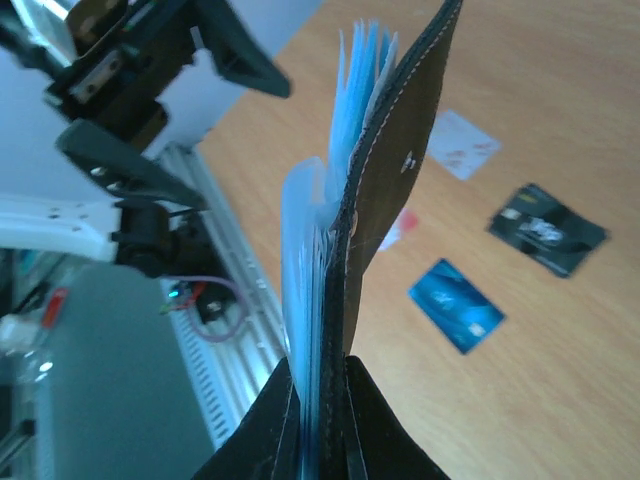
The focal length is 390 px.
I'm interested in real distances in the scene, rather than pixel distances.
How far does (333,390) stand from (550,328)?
325 mm

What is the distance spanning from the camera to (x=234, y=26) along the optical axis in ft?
0.799

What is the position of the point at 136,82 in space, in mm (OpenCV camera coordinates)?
(-114, -98, 247)

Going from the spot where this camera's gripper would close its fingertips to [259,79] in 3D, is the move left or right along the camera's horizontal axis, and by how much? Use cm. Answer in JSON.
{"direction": "left", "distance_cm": 4.0}

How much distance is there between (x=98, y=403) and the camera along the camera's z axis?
635mm

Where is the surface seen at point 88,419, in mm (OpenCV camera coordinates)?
(-374, 298, 636)

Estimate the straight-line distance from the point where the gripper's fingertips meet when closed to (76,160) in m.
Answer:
0.200

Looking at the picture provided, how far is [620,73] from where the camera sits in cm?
36.7

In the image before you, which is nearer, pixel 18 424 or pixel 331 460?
pixel 331 460

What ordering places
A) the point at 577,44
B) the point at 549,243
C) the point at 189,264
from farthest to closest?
the point at 189,264, the point at 577,44, the point at 549,243

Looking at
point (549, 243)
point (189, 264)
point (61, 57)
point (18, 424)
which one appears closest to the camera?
point (61, 57)

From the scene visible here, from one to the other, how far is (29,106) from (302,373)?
29.87 inches

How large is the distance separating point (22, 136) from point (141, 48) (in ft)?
1.913

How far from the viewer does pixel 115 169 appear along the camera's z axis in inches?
9.02

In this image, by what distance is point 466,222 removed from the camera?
401 millimetres

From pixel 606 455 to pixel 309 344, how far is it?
0.327 metres

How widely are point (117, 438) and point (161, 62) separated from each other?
565mm

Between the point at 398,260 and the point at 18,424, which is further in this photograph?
the point at 18,424

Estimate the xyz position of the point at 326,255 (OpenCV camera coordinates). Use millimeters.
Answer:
(2, 4, 83)

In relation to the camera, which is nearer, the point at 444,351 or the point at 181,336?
the point at 444,351

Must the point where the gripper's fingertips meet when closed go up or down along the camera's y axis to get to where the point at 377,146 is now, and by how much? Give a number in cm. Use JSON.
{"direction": "up", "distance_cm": 5.7}

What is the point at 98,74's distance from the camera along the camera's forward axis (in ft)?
0.751

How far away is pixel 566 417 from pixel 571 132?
0.256 metres

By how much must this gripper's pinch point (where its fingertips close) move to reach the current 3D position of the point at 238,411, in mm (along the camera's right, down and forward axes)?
(-97, 180, 384)

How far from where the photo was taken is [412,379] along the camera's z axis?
37.8 cm

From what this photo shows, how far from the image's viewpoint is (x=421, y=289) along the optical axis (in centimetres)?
40.4

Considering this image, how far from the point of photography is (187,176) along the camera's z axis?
0.709 meters
